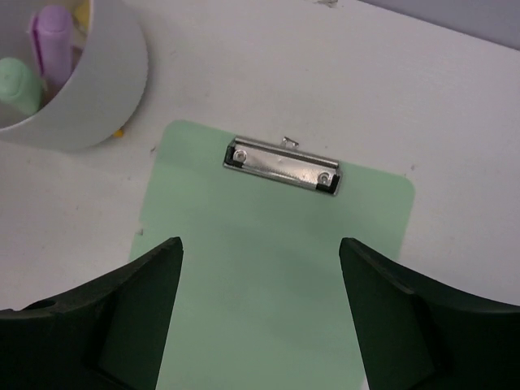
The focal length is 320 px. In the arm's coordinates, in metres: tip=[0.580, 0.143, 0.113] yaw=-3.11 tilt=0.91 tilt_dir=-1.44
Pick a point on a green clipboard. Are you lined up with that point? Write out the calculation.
Green clipboard: pixel (262, 318)
Going straight down, the gripper lands at: (278, 234)
Offset right in the image ≈ -0.014 m
Offset up in the image ≈ -0.071 m
Image right, in the arm's axes = (cos(yaw), sin(yaw)) = (cos(-3.11), sin(-3.11)) = (-1.000, -0.032)
Image up, in the arm's axes = (-sin(yaw), cos(yaw)) = (0.032, -1.000)
Move = offset right × image right + offset up × image up = -0.014 × (-1.000, -0.032) + (-0.071) × (0.032, -1.000) = (0.012, 0.071) m
Goal = tip + move = (0.580, 0.143) + (0.012, 0.071) = (0.592, 0.214) m
Length of the move = √(0.012² + 0.071²) = 0.072 m
Lined up (within 0.02 m)? 0.072 ≥ 0.02, so no
